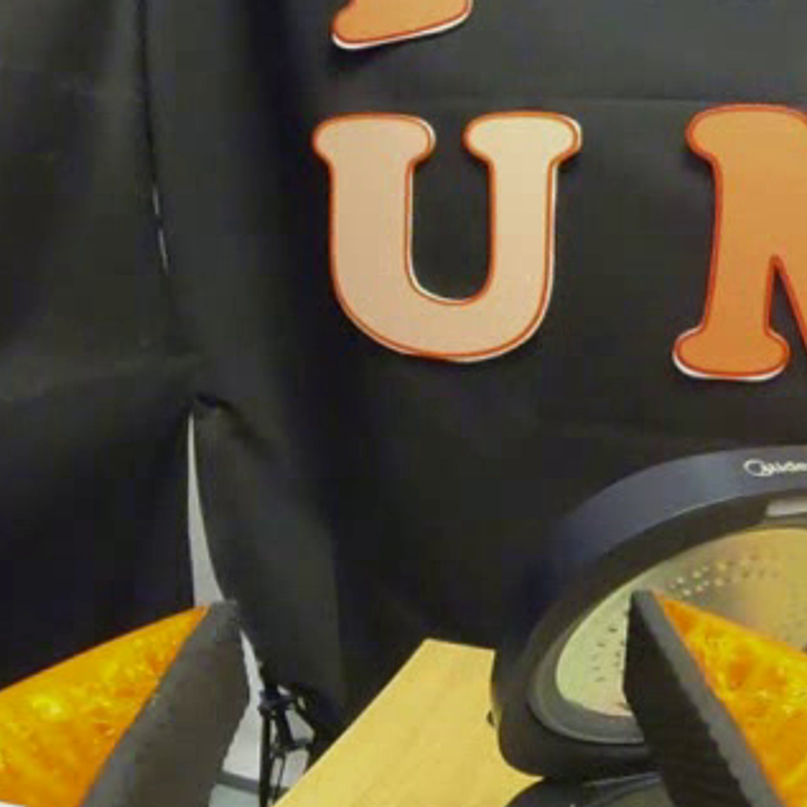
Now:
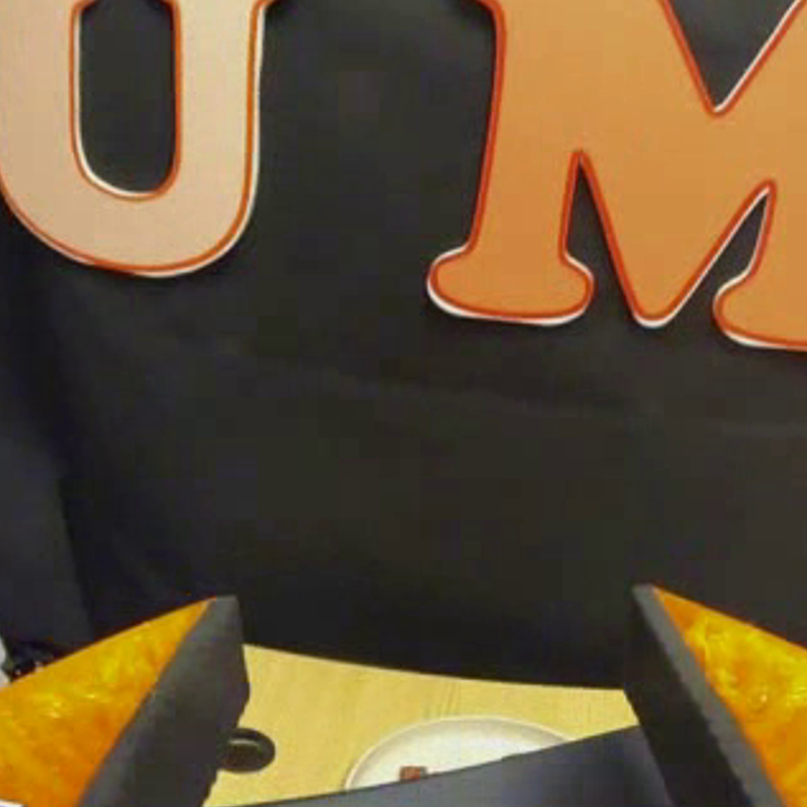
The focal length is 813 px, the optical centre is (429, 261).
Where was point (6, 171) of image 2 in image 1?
[344, 286]
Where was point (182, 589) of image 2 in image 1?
[457, 616]
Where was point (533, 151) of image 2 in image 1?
[743, 258]
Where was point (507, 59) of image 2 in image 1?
[723, 196]
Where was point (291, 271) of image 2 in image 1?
[574, 350]
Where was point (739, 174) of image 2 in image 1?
out of view
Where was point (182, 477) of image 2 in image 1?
[476, 515]
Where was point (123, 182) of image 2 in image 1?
[445, 291]
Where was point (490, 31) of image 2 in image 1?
[710, 177]
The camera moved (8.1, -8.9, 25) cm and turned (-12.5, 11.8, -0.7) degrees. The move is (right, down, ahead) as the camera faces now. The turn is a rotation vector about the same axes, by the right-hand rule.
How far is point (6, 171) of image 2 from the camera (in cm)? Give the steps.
Match in image 1: (344, 286)
Lens distortion: too large to triangulate
Depth by eye: about 61.1 cm
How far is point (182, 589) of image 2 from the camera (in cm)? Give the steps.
Match in image 1: (457, 616)
Lens distortion: too large to triangulate
Depth by eye: about 72.9 cm
